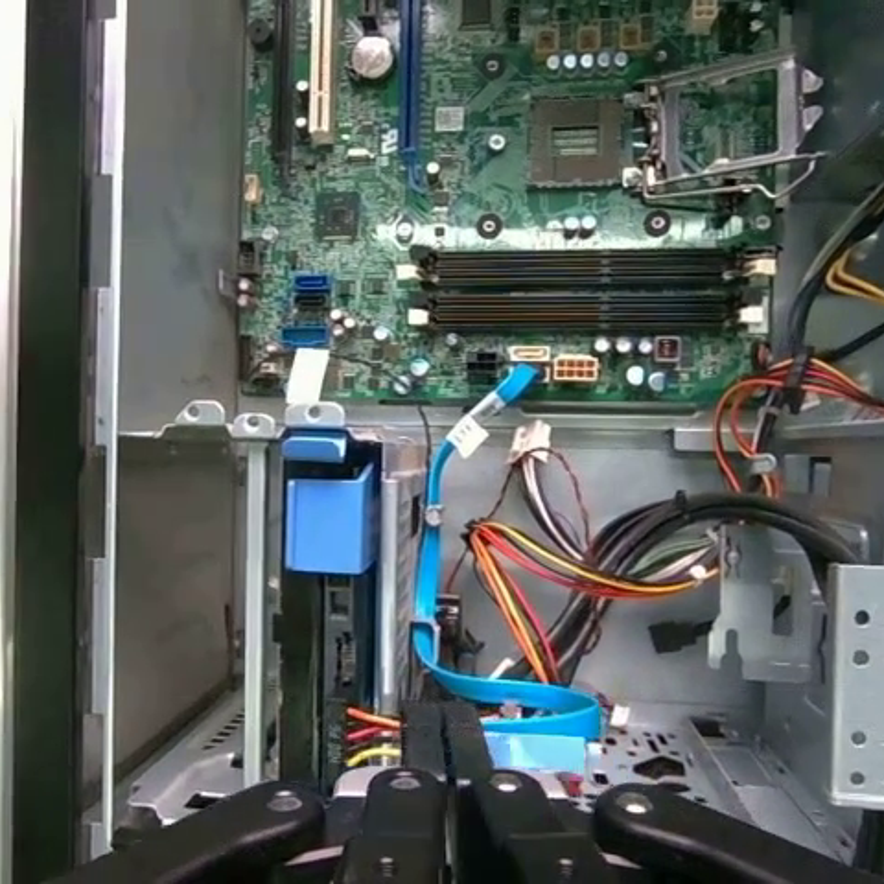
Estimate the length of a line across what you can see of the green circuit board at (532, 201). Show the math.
Physical size ≈ 23.8 cm
Opposite edges: (246, 199), (771, 204)
Apparent size = sqrt((771 - 246)^2 + (204 - 199)^2) = 525 px
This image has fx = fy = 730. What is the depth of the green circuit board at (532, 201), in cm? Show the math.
Depth = focal length * physical size / apparent size = 730 * 23.8 / 525 = 33.1 cm
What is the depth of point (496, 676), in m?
0.283
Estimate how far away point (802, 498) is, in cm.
28.7
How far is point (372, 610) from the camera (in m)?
0.218
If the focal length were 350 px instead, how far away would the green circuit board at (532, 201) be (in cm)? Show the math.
Depth = focal length * physical size / apparent size = 350 * 23.8 / 525 = 15.9 cm
